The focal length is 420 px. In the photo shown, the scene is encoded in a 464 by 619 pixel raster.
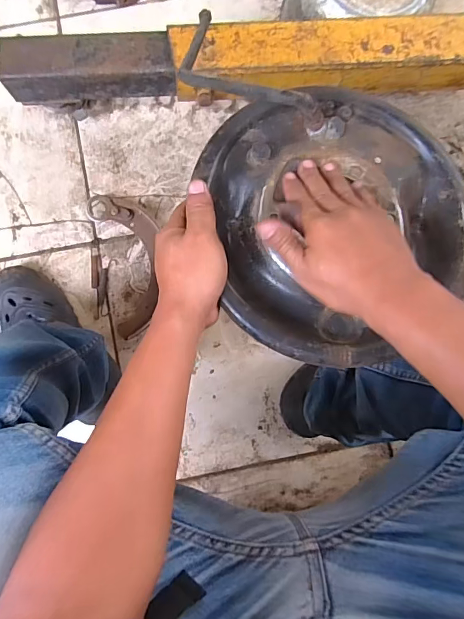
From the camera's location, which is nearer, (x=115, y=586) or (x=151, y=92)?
(x=115, y=586)

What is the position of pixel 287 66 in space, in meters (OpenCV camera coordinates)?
(0.072, -0.322, 0.551)

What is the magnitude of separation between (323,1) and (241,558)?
2.306 ft

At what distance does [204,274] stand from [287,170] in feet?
0.473

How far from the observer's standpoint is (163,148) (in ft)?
2.277

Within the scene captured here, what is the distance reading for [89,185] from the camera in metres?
0.685

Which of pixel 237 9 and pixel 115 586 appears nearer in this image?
pixel 115 586

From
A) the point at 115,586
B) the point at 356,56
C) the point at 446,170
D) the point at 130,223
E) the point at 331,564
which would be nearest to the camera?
the point at 115,586

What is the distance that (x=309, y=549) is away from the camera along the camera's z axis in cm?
35.4

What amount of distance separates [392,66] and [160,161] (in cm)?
36.5

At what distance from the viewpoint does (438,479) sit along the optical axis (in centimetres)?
34.7

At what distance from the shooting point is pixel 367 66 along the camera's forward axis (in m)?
0.561

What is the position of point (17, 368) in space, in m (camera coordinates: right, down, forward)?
(-0.222, 0.060, 0.424)

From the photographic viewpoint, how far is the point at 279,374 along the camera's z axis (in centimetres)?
70.1

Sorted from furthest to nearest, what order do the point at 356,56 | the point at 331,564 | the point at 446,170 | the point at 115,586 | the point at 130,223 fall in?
the point at 130,223 > the point at 356,56 > the point at 446,170 > the point at 331,564 > the point at 115,586

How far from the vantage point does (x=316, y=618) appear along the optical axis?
1.072 feet

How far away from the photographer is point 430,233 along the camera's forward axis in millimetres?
429

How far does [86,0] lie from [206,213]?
0.596 metres

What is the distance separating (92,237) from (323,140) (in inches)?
16.67

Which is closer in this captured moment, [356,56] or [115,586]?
[115,586]

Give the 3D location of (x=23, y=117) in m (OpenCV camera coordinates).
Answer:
(-0.353, -0.324, 0.676)

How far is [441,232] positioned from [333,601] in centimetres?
33.0

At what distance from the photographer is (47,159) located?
68.4 centimetres
